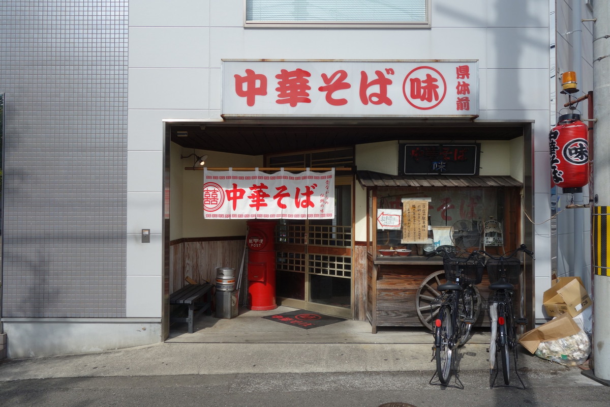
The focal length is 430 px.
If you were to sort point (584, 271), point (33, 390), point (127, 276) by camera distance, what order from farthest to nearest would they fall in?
point (584, 271)
point (127, 276)
point (33, 390)

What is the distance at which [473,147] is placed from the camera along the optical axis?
741 centimetres

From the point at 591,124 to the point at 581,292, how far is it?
8.32ft

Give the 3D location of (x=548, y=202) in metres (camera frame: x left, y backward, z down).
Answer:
(-3.73, -6.56, -0.02)

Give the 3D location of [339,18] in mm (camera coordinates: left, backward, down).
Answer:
(-539, -6723, -2900)

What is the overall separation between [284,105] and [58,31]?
3686 mm

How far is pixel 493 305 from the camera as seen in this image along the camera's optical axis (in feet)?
17.3

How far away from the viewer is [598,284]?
538 centimetres

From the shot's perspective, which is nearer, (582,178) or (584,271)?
(582,178)

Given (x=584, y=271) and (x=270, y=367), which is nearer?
(x=270, y=367)

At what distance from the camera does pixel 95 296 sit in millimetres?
6582

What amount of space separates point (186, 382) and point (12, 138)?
4.58 metres

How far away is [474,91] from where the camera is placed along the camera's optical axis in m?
6.35

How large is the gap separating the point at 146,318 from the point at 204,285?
2.20m

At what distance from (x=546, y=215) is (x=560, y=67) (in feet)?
8.02

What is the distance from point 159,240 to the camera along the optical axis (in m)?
6.58

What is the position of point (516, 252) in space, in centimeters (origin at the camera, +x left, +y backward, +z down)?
(-315, -637, 72)

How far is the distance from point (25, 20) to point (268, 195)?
4.63m

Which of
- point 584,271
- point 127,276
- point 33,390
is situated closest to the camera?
point 33,390

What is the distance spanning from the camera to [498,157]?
748 centimetres

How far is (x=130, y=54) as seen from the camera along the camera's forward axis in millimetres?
6633

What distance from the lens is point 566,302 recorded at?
616 centimetres

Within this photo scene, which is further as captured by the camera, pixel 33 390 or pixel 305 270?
pixel 305 270
